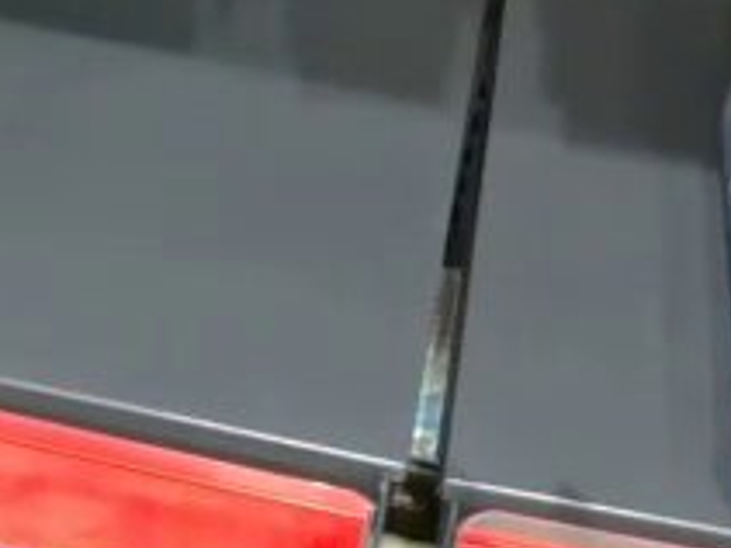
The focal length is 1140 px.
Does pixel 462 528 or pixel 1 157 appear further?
pixel 1 157

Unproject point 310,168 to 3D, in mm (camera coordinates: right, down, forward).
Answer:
(-17, -32, 348)

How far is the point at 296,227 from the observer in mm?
333

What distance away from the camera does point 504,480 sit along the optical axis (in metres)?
0.289

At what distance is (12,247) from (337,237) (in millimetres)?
93

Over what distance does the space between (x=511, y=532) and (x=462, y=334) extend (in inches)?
2.31

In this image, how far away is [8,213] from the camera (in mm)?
326

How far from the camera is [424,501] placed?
294mm

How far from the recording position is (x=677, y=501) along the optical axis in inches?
11.41

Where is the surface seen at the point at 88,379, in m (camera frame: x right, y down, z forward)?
(-0.073, 0.028, 0.294)

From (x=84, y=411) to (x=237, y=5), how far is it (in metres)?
0.165

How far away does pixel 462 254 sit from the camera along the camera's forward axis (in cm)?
34.5

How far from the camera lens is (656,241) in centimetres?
34.3

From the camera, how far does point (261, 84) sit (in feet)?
1.205

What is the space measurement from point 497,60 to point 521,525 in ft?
0.566

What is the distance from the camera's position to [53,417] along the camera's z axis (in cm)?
29.3

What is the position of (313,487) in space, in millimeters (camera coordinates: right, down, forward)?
(-13, 53, 283)

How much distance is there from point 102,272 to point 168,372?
0.039 metres

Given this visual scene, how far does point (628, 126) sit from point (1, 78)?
0.660 ft

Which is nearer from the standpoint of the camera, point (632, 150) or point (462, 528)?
point (462, 528)
